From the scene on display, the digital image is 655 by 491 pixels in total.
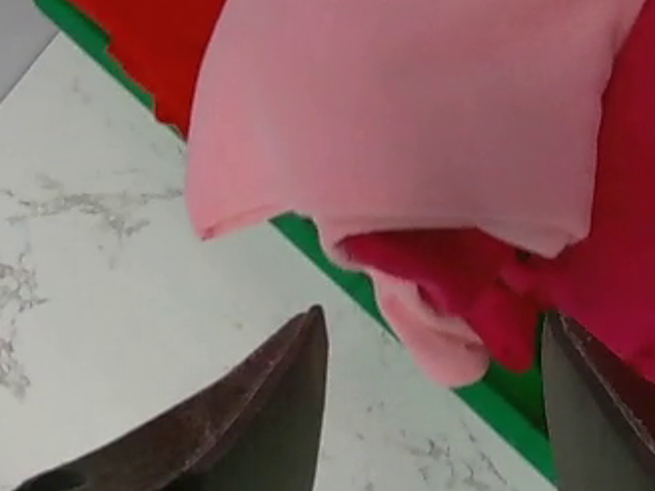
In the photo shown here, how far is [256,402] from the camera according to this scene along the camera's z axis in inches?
4.02

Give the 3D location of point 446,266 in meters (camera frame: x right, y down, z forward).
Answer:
(0.030, 0.005, 0.197)

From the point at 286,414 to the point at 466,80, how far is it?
0.326 ft

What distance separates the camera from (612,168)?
0.613ft

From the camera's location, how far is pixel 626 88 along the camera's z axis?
0.188 metres

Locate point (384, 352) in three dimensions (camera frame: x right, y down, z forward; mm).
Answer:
(26, 48, 355)

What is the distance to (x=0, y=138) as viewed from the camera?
46.7cm

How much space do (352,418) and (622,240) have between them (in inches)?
7.86

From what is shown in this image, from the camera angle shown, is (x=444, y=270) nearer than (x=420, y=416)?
Yes

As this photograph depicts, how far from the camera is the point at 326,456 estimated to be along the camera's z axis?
1.189 feet

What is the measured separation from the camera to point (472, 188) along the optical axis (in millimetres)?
181

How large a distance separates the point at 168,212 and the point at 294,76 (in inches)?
9.09

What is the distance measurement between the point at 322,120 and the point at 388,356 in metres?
0.184

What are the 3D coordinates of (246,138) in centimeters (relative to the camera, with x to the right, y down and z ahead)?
(-2.2, -3.0, 22.5)

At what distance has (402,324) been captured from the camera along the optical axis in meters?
0.252

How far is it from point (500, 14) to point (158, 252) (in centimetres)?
27.1

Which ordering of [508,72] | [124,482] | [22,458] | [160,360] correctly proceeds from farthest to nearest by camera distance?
[22,458], [160,360], [508,72], [124,482]

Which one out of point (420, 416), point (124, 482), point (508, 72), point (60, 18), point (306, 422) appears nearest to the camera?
point (124, 482)

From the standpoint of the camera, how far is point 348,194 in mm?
187

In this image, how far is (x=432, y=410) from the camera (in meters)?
0.343

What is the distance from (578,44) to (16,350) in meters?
0.362

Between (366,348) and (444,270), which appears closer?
(444,270)
